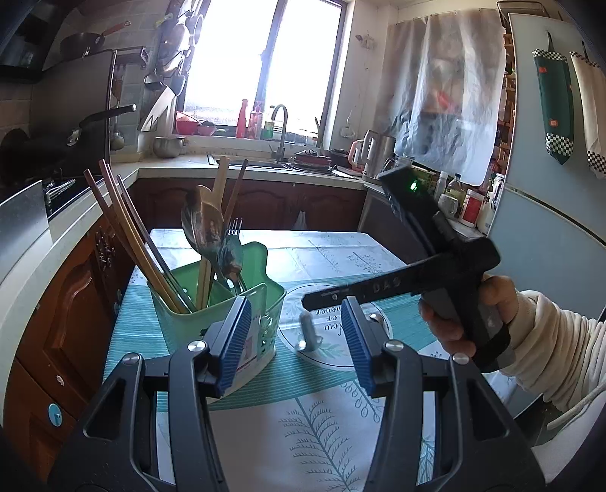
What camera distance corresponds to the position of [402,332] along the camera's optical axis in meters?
0.364

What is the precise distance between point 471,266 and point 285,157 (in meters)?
1.454

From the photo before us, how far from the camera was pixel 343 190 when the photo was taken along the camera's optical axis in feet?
3.844

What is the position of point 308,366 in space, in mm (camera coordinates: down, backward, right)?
(170, -280, 17)

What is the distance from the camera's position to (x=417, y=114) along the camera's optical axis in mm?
1146

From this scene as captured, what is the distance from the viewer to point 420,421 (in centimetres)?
4.1

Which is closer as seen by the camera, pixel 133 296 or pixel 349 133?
pixel 133 296

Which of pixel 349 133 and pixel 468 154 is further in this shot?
pixel 349 133

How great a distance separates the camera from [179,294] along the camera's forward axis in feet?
0.589

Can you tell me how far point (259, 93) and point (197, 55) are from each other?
1.743 ft

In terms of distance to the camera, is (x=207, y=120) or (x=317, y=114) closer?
(x=207, y=120)

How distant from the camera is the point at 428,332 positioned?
36.6cm

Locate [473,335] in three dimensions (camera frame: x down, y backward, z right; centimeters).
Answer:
(8.5, -14.9, 15.8)

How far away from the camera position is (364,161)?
1.275 meters

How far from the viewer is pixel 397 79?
123.2 centimetres

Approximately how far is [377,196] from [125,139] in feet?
4.116

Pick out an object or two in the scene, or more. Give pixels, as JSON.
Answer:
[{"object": "green utensil holder", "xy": [227, 302]}]

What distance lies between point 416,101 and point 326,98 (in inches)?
27.05
